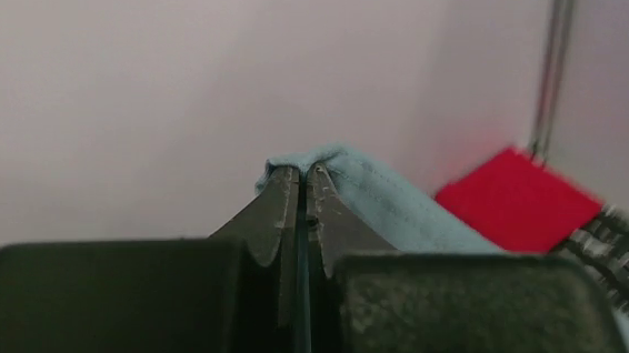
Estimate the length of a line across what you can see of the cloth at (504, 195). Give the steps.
Real span ≈ 20.8 cm
Edge pixels: (469, 173), (568, 235)
Apparent span = √((568 - 469)² + (235 - 173)²) = 117 px
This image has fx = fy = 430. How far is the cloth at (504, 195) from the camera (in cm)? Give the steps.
Depth = focal length × real span / apparent span = 430 × 20.8 / 117 = 76.4 cm
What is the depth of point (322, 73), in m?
0.597
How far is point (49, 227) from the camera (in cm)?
51.3
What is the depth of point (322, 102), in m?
0.623
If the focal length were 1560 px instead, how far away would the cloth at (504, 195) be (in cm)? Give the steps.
Depth = focal length × real span / apparent span = 1560 × 20.8 / 117 = 277.3 cm
